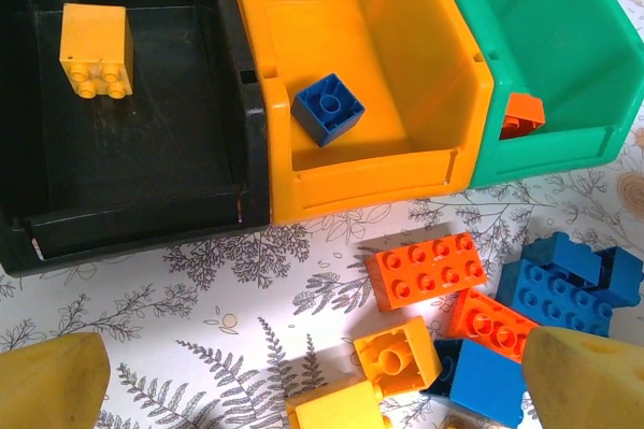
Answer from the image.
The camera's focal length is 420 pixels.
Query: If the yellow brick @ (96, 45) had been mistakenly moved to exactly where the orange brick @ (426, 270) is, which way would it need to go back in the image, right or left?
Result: left
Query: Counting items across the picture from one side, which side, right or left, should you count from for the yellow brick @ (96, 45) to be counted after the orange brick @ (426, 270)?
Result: right
